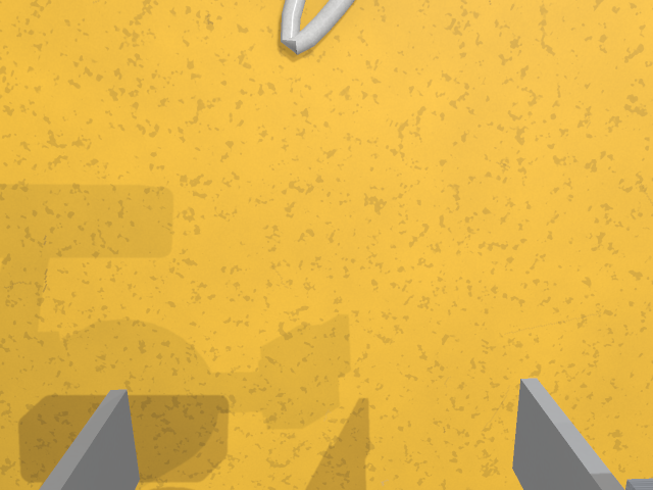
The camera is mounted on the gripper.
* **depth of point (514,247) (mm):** 195
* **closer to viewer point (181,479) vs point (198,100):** point (198,100)
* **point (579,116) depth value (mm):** 185
